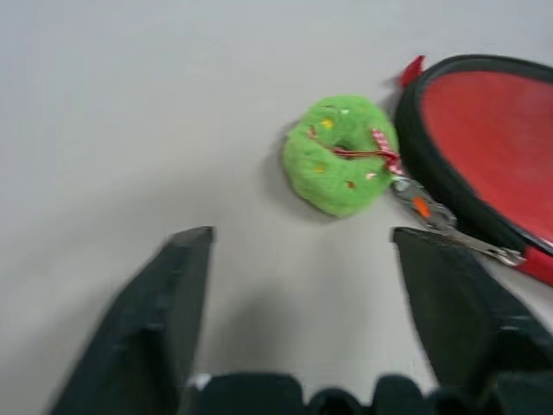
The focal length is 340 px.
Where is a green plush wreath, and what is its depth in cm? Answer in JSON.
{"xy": [340, 185], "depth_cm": 15.2}
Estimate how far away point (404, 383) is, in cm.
6.0
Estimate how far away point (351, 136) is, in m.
0.18
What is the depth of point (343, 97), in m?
0.19
